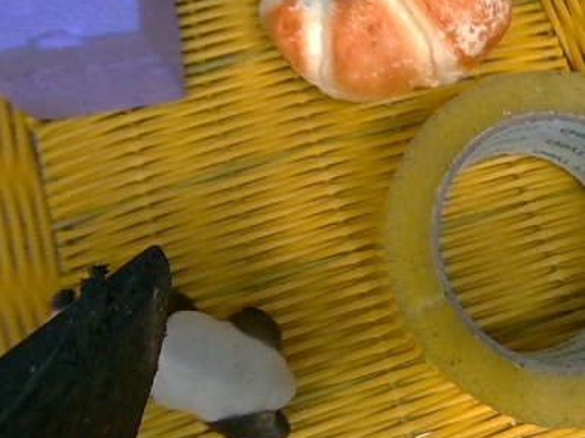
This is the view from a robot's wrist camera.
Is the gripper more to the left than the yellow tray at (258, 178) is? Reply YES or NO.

NO

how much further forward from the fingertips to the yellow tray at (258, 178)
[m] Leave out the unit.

0.123

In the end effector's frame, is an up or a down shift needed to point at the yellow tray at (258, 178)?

down

